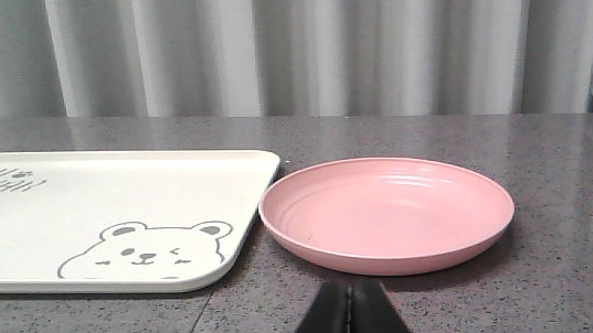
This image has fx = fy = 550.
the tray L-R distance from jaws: Left: 0.191 m.
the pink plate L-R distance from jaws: Right: 0.034 m.
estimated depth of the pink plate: 0.455 m.
